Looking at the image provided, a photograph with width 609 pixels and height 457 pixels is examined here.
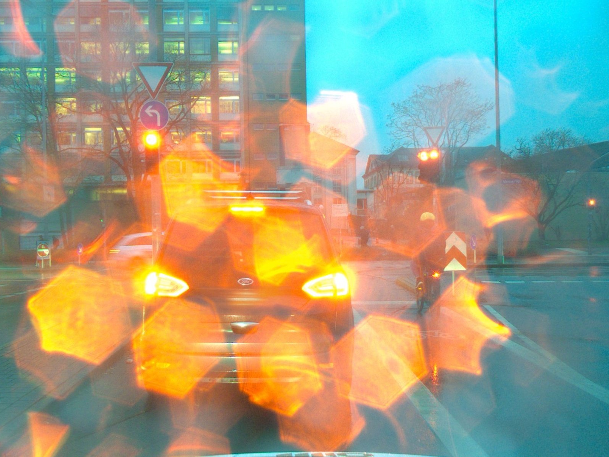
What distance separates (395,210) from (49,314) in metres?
21.0

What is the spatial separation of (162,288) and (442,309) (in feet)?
21.7

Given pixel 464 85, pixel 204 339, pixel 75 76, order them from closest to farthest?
pixel 204 339 → pixel 75 76 → pixel 464 85

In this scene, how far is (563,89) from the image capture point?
11.9 metres

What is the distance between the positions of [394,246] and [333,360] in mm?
8250

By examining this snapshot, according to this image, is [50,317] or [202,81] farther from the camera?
[50,317]

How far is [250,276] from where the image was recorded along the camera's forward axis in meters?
4.71

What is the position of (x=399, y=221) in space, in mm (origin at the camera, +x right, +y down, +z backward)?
(1963, -148, -12684)

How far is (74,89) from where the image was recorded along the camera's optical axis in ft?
39.2

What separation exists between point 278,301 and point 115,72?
903 cm

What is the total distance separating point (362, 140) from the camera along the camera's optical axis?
1585cm

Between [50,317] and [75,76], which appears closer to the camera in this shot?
[75,76]

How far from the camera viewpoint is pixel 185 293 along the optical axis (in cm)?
467

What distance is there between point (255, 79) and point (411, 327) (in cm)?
584

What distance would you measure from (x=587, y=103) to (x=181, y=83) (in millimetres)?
7973

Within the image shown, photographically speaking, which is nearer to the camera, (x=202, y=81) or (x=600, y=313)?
(x=600, y=313)

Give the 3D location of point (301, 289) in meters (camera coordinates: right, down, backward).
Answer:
(-0.02, 0.45, -4.72)

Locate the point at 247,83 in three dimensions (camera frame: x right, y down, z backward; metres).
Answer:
(-1.17, -2.87, -12.72)

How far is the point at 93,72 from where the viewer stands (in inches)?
475

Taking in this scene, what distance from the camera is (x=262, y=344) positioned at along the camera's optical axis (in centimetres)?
463

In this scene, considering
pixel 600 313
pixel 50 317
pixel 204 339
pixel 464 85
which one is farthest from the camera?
pixel 50 317

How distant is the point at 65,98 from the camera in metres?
11.9

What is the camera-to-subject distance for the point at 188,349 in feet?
15.0
